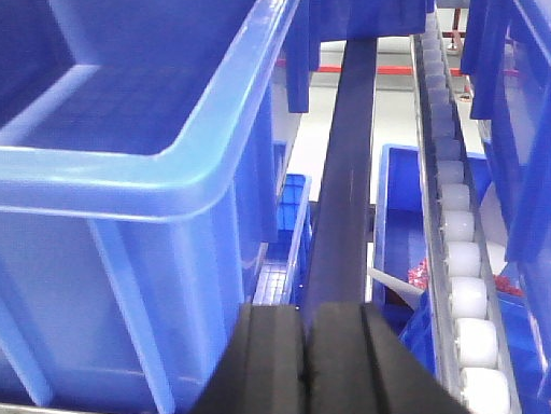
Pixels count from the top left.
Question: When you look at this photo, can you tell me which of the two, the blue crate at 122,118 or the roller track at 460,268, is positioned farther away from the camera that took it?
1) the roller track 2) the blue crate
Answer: 2)

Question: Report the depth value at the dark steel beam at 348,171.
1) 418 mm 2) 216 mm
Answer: 1)

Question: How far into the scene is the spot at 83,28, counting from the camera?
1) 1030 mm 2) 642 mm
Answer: 2)

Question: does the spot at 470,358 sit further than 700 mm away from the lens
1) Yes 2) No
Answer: 2)

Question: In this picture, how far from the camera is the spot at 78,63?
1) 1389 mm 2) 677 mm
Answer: 2)

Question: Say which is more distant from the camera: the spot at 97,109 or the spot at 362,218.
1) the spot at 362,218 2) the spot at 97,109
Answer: 2)

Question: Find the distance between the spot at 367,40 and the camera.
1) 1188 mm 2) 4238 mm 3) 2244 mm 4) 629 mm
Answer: 4)

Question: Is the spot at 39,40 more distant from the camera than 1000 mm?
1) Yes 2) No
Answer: 2)

